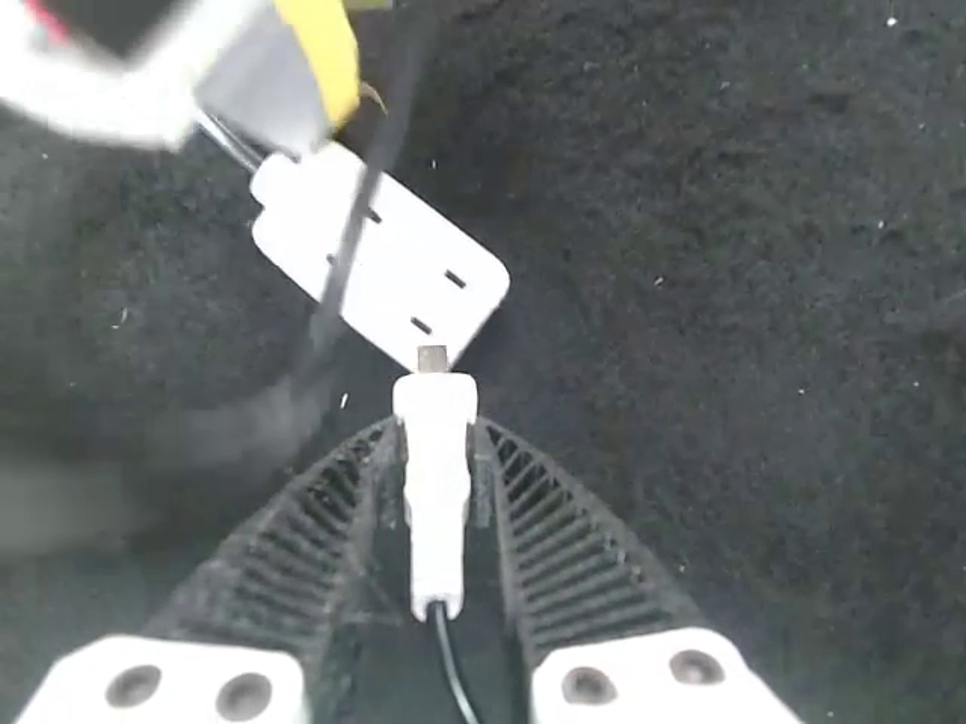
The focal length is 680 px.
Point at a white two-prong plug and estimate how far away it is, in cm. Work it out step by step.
Location: (435, 500)
Endpoints: (435, 373), (435, 601)
Size in pixels = 601 - 373 = 228 px
Real size ≈ 4.1 cm
Distance = focal length · real size / size in pixels = 680 · 4.1 / 228 = 12.2 cm
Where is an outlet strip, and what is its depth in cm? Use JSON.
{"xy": [379, 264], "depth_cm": 15.0}
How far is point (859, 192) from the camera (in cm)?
15.7
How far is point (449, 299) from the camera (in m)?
0.15
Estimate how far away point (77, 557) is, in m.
0.16
